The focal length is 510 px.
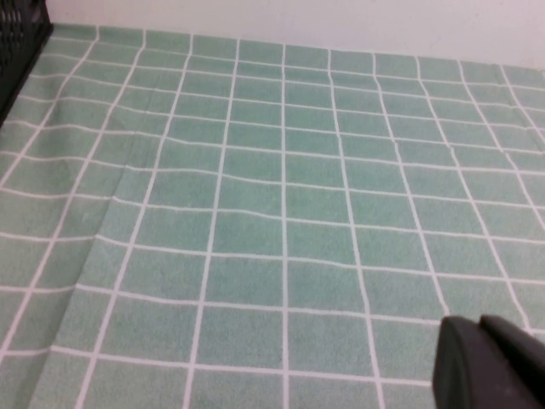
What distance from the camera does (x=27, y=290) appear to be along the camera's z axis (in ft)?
0.963

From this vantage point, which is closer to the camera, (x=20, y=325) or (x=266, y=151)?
(x=20, y=325)

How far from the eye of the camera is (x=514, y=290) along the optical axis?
33.9 centimetres

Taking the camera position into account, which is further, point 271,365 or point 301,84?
point 301,84

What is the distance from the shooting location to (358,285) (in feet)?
1.070

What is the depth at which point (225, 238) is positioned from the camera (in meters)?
0.342

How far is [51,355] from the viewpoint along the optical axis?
26.7cm

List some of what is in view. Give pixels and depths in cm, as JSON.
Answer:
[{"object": "holder", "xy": [18, 43], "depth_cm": 46.1}]

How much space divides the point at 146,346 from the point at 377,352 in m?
0.129

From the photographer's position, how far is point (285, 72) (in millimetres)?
523

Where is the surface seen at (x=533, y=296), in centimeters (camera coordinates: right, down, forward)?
(17.4, 5.5, 33.7)

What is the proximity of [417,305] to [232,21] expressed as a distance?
0.367 metres

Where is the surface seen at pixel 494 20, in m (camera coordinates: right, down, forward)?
(0.242, -0.202, 0.550)

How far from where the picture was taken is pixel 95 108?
1.434 ft

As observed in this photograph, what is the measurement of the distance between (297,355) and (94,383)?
10.6cm

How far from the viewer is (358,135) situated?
453 mm

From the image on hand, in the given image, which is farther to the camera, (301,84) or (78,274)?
(301,84)

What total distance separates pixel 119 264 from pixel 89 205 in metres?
0.058
